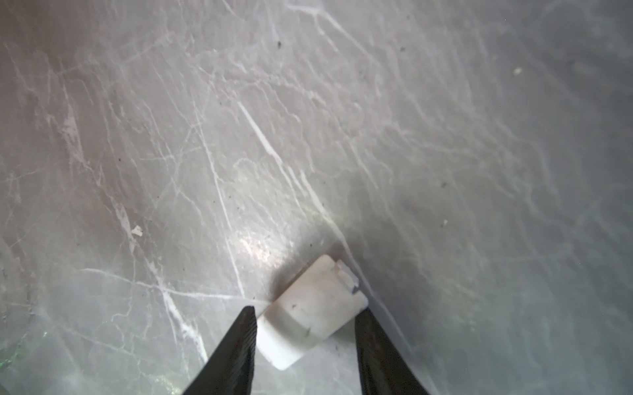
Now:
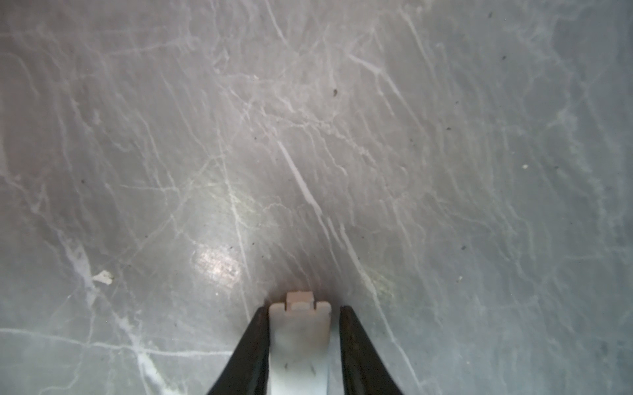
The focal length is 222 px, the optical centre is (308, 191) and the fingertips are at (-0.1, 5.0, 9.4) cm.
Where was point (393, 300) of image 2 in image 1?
[366, 248]
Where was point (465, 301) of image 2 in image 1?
[456, 251]
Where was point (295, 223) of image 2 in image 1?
[261, 174]
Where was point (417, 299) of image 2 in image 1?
[394, 248]
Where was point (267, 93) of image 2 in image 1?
[225, 62]
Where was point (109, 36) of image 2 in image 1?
[123, 50]
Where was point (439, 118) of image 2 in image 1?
[389, 40]
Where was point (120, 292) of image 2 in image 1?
[147, 242]
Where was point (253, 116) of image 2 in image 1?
[217, 84]
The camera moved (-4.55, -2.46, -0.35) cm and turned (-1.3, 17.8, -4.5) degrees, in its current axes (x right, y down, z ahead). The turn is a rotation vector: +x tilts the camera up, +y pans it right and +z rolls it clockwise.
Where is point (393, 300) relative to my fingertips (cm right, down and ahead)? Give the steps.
In image 1: (366, 248)
Lens distortion: small
Corrected for the turn = (366, 248) rotated by (1.3, -17.8, 4.5) degrees = (291, 243)
Disparity in x = 291 − 393 = -102 px
Pixels from centre = 291 − 308 = -17 px
Depth = (focal length × move right − pixels from centre × move ahead) ÷ disparity = (222 × (-4.55) − (-17) × (-0.35)) ÷ (-102) = (-1010.1 − 5.95) ÷ (-102) = -1016.05 ÷ (-102) = 10.0 cm
Right of the camera ≈ 3.8 cm
Down from the camera ≈ 4.6 cm
From the fingertips = (right, down, depth) − fingertips = (3.8, 4.6, 10.0) − (-0.1, 5.0, 9.4) = (3.9, -0.4, 0.6) cm
Would the fingertips close on that exact spot? maybe
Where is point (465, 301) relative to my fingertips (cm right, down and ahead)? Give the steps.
In image 1: (456, 251)
Lens distortion: small
Corrected for the turn = (456, 251) rotated by (1.3, -17.8, 4.5) degrees = (367, 245)
Disparity in x = 367 − 465 = -98 px
Pixels from centre = 367 − 308 = 59 px
Depth = (focal length × move right − pixels from centre × move ahead) ÷ disparity = (222 × (-4.55) − 59 × (-0.35)) ÷ (-98) = (-1010.1 − (-20.65)) ÷ (-98) = -989.45 ÷ (-98) = 10.1 cm
Right of the camera ≈ 7.1 cm
Down from the camera ≈ 4.7 cm
From the fingertips = (right, down, depth) − fingertips = (7.1, 4.7, 10.1) − (-0.1, 5.0, 9.4) = (7.2, -0.3, 0.7) cm
Would the fingertips close on that exact spot? no
